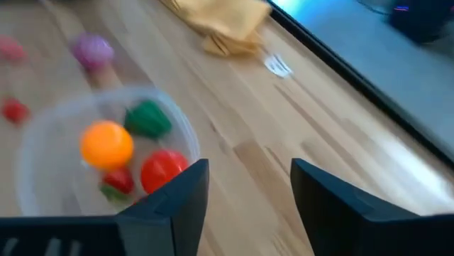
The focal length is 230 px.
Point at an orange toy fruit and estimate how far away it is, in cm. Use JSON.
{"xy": [106, 142], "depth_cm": 24.0}
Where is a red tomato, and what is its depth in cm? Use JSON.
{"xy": [166, 163], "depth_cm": 24.7}
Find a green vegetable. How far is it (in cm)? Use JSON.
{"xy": [147, 123], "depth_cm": 27.8}
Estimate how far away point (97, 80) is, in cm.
35.0
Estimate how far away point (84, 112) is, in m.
0.313
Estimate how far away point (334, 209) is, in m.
0.069
